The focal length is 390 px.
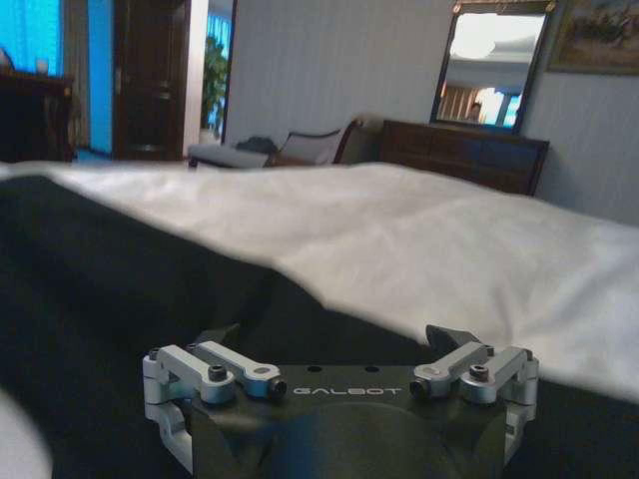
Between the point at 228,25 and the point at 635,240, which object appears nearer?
the point at 635,240

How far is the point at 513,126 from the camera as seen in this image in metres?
2.929

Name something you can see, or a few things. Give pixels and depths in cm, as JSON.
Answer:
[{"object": "black cloth", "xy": [101, 269], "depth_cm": 27.5}]

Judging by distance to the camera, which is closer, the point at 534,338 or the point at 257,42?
the point at 534,338

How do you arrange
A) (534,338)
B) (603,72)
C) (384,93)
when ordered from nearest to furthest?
(534,338) → (603,72) → (384,93)

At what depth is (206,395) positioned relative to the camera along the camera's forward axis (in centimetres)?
11.5

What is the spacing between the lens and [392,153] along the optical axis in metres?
3.004

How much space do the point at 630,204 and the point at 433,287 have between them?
3091 millimetres

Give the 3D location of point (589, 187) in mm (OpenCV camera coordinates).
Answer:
(1971, -400, 2773)

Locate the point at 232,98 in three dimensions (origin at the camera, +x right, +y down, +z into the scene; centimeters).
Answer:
(-91.7, -161.2, 433.8)

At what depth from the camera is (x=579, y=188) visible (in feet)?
9.193

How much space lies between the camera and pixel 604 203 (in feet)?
8.995

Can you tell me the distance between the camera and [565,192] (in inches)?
112.36

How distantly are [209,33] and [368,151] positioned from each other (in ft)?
10.337

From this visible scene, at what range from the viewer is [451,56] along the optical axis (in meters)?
3.070

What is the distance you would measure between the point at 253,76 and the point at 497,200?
3713 millimetres

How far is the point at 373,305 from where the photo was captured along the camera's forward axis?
33.6cm

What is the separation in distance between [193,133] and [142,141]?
0.700 meters
